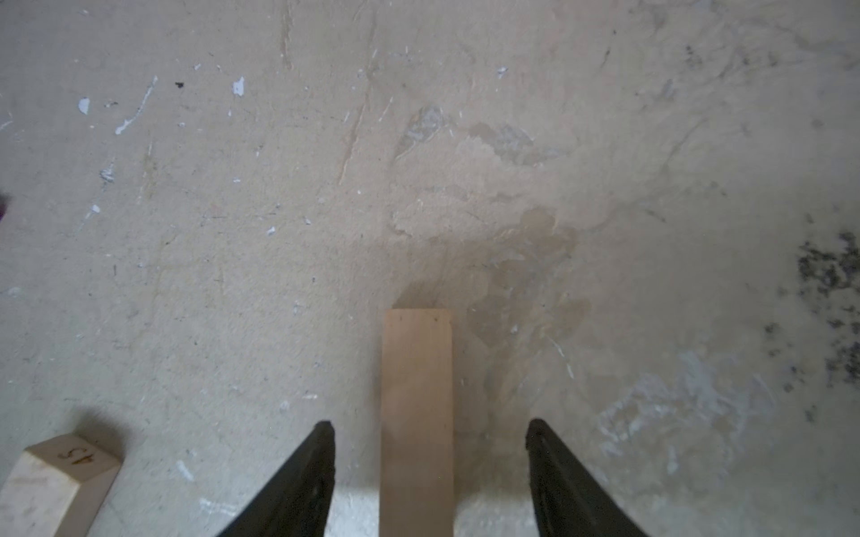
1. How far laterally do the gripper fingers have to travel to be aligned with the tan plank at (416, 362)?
left: 0.3 cm
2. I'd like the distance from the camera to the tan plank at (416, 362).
approximately 10.6 cm
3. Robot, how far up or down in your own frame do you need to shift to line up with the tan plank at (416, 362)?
up: 1.2 cm
